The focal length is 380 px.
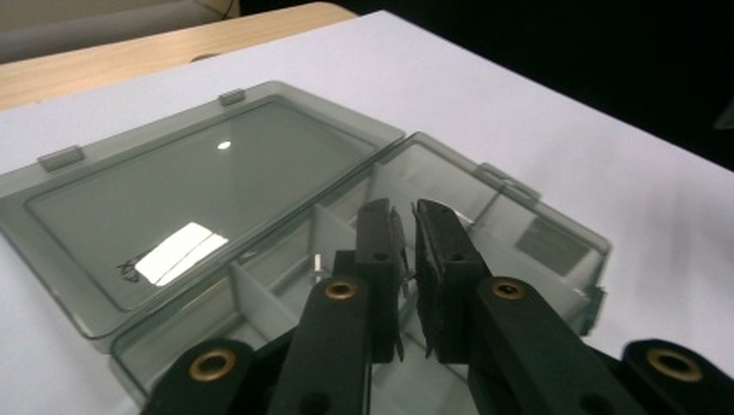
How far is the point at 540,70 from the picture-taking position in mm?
554

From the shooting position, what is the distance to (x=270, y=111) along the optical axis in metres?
0.293

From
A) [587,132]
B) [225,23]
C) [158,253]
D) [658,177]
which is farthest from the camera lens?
[225,23]

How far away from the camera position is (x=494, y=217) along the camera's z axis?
23.3 centimetres

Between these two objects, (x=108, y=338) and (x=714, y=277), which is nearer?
(x=108, y=338)

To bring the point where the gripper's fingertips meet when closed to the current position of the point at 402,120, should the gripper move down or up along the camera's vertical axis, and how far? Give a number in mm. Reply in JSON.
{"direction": "up", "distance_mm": 84}

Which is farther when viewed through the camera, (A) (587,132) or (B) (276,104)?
(A) (587,132)

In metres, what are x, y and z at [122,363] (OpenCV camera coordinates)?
(-0.080, 0.051, 0.121)

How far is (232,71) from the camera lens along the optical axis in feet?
1.086

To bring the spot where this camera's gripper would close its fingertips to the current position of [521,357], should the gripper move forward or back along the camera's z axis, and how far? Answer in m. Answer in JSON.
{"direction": "back", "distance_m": 0.070}

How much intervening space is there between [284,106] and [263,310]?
0.634ft

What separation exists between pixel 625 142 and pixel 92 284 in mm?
440

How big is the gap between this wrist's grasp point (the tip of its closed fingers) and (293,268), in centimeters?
10.2

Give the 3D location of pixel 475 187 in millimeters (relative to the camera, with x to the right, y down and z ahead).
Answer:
(66, -12, 229)

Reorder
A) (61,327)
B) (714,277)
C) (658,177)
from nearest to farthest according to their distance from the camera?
(61,327), (714,277), (658,177)

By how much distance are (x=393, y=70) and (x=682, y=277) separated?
0.984 ft

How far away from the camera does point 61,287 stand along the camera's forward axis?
163 mm

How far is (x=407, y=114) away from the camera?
334 mm

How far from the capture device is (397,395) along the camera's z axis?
0.168 m

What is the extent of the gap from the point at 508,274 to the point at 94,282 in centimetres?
19.5

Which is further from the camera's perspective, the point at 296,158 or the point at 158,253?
the point at 296,158

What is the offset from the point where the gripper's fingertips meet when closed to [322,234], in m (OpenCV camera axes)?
(-0.032, 0.006, 0.074)

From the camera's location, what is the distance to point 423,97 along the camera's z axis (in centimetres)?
36.0

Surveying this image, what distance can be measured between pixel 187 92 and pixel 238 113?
5.2 cm

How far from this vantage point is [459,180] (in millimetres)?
233

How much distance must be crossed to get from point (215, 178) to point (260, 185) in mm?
28

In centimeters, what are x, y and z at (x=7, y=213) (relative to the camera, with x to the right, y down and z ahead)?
(-18.0, 0.3, 18.6)
